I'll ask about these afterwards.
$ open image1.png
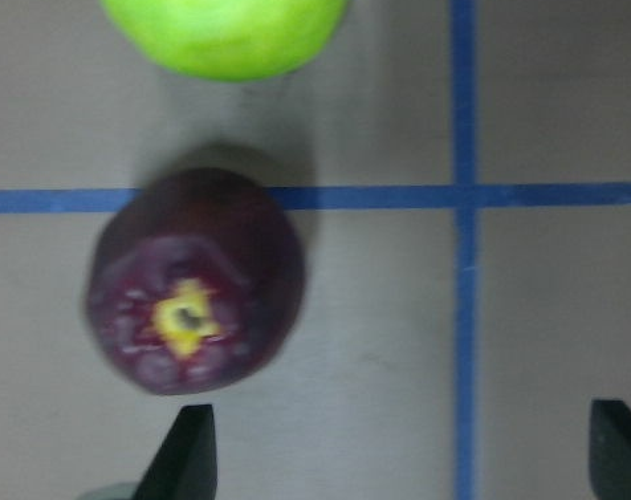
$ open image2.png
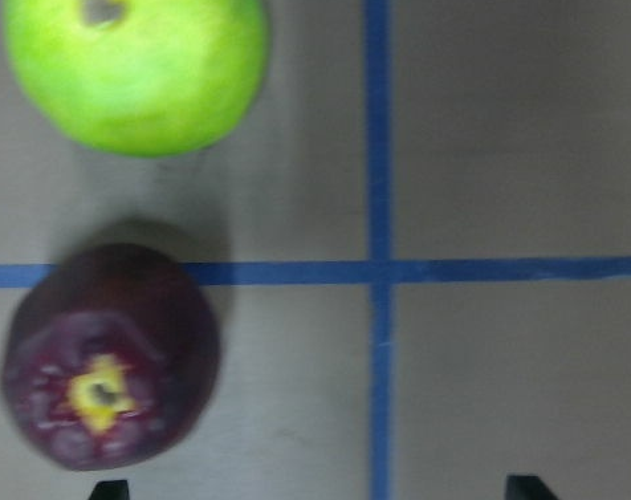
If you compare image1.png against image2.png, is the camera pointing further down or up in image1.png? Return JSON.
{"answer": "down"}
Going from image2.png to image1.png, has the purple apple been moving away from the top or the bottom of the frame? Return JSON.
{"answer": "the bottom"}
